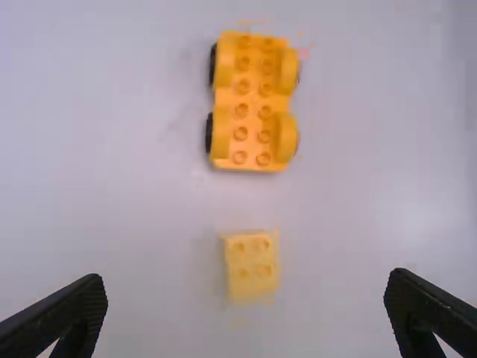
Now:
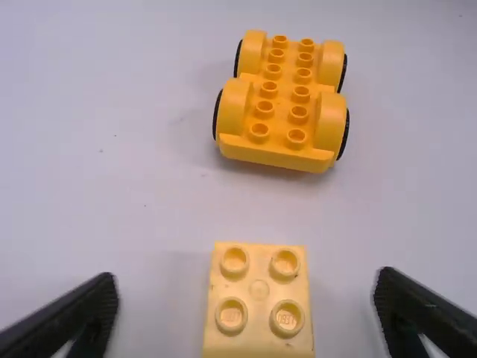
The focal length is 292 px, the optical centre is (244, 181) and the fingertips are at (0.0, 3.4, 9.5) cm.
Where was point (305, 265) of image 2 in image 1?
[273, 245]
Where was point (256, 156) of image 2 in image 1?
[238, 170]
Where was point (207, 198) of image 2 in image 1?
[208, 198]
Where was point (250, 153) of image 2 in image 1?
[234, 169]
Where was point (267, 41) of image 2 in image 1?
[235, 49]
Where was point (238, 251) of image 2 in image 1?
[239, 244]
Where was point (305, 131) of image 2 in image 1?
[270, 148]
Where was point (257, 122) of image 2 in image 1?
[238, 148]
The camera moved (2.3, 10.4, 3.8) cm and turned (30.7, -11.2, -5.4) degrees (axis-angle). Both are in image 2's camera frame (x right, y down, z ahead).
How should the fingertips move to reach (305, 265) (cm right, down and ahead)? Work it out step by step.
In image 1: (273, 245)
Lens distortion: small
Without the rotation = (273, 245) rotated by (-30.7, 11.2, 5.4) degrees = (337, 471)
Shift in y = 471 − 265 = 206 px
Pixels from centre = 471 − 181 = 290 px
Depth = (focal length × move down − pixels from centre × move ahead) ÷ shift = (292 × 10.4 − 290 × 3.8) ÷ 206 = (3036.8 − 1102) ÷ 206 = 1934.8 ÷ 206 = 9.4 cm
Right of the camera = (x − centre x) × depth ÷ focal length = (305 − 244) × 9.4 ÷ 292 = 2.0 cm
Down from the camera = (y − centre y) × depth ÷ focal length = (265 − 181) × 9.4 ÷ 292 = 2.7 cm
From the fingertips = (right, down, depth) − fingertips = (2.0, 2.7, 9.4) − (0.0, 3.4, 9.5) = (2.0, -0.7, -0.1) cm
Between the fingers? yes
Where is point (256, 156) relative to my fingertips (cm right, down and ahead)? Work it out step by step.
In image 1: (238, 170)
Lens distortion: small
Without the rotation = (238, 170) rotated by (-30.7, 11.2, 5.4) degrees = (293, 344)
Shift in y = 344 − 156 = 188 px
Pixels from centre = 344 − 181 = 163 px
Depth = (focal length × move down − pixels from centre × move ahead) ÷ shift = (292 × 10.4 − 163 × 3.8) ÷ 188 = (3036.8 − 619.4) ÷ 188 = 2417.4 ÷ 188 = 12.9 cm
Right of the camera = (x − centre x) × depth ÷ focal length = (256 − 244) × 12.9 ÷ 292 = 0.5 cm
Down from the camera = (y − centre y) × depth ÷ focal length = (156 − 181) × 12.9 ÷ 292 = -1.1 cm
From the fingertips = (right, down, depth) − fingertips = (0.5, -1.1, 12.9) − (0.0, 3.4, 9.5) = (0.5, -4.5, 3.4) cm
Between the fingers? no
